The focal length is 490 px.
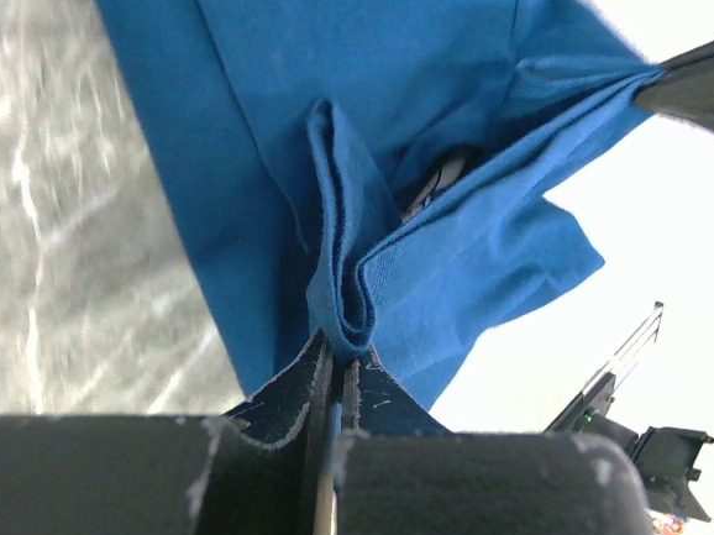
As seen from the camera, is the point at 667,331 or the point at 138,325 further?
the point at 667,331

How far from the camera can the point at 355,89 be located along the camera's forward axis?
0.690 feet

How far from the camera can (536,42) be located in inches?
10.05

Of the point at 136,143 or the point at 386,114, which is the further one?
the point at 386,114

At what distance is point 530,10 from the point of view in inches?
10.14

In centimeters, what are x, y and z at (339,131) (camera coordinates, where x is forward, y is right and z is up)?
(19.7, -0.7, 5.5)

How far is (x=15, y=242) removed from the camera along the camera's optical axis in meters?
0.148

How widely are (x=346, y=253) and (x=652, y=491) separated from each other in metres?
0.517

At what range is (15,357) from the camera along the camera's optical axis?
156mm

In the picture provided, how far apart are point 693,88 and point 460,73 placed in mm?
107

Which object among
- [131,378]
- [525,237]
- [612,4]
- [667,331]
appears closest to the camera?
[131,378]

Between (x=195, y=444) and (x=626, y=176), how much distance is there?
1.783ft

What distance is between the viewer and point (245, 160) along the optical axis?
191 mm

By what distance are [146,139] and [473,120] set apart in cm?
15.9

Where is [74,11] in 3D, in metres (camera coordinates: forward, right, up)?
(0.143, -0.082, 0.075)

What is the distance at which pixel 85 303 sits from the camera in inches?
6.56

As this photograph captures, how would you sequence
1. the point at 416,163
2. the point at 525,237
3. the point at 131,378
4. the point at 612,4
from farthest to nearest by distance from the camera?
the point at 612,4
the point at 525,237
the point at 416,163
the point at 131,378

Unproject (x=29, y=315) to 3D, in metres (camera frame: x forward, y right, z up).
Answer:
(0.156, -0.106, -0.016)

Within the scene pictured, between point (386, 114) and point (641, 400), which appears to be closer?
point (386, 114)

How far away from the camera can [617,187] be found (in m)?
0.474

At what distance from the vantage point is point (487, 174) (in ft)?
0.622

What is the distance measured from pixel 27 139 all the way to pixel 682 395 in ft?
3.072

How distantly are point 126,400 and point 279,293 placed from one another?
75 millimetres
